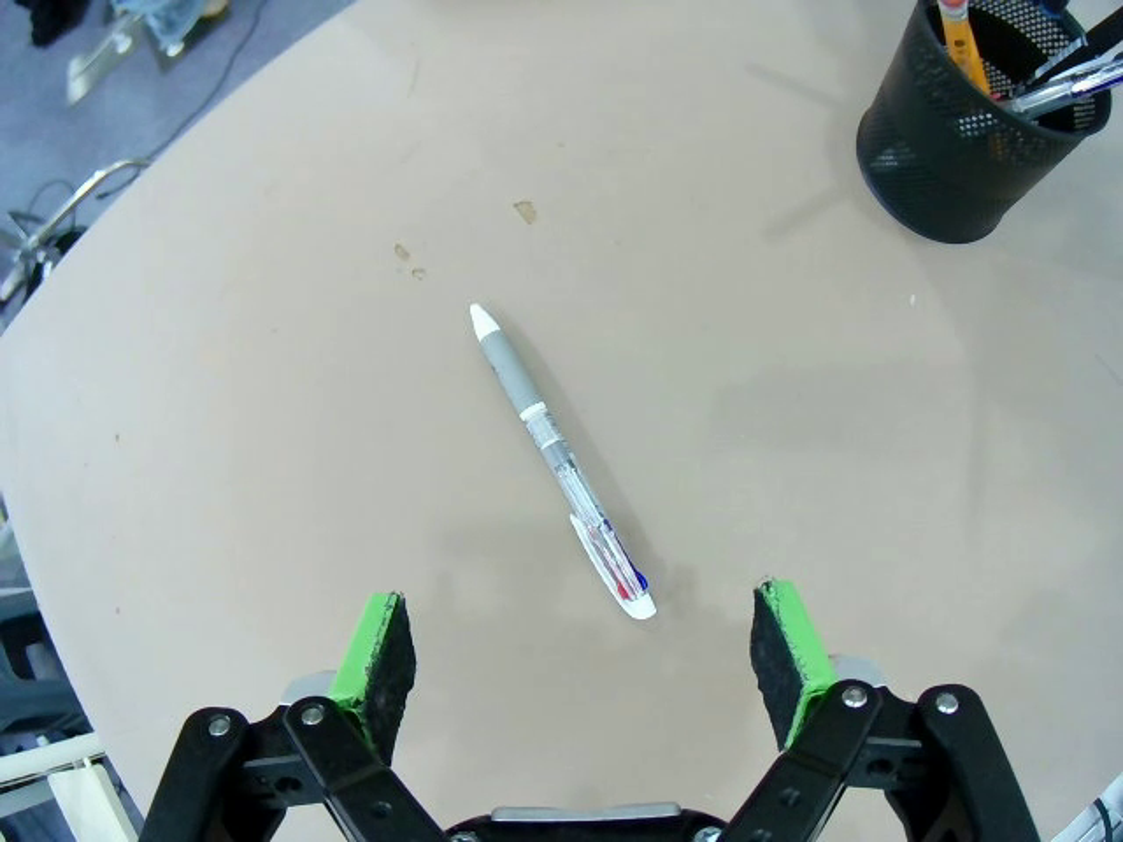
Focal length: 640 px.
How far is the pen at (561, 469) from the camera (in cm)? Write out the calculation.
Real size: about 14.1 cm
Opposite edges: (469, 309), (646, 618)
Apparent size = sqrt((646 - 469)^2 + (618 - 309)^2) = 356 px
Distance = focal length * real size / apparent size = 640 * 14.1 / 356 = 25.3 cm
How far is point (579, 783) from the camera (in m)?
0.235
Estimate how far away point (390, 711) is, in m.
0.117
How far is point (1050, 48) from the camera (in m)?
0.159
